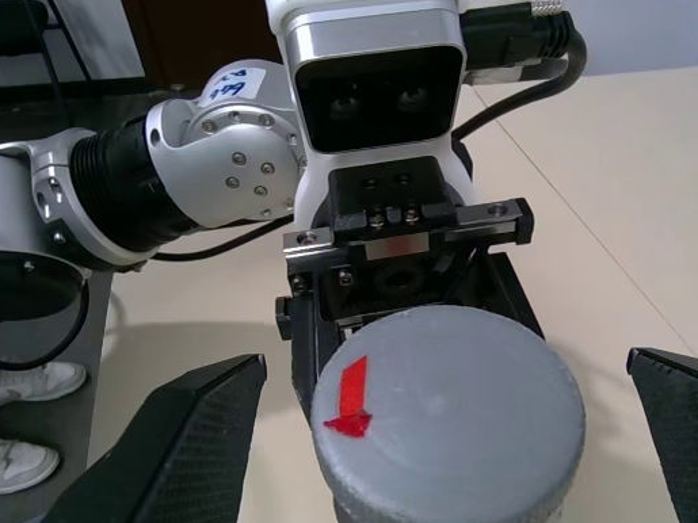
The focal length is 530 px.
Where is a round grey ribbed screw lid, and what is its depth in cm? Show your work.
Pixel: (447, 413)
Endpoints: (313, 430), (583, 430)
Span in pixels = 583 - 313 = 270 px
Actual span ~ 4.2 cm
Depth = focal length * actual span / span in pixels = 530 * 4.2 / 270 = 8.2 cm
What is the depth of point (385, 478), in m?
0.071
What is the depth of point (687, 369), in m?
0.085
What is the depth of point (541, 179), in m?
0.529
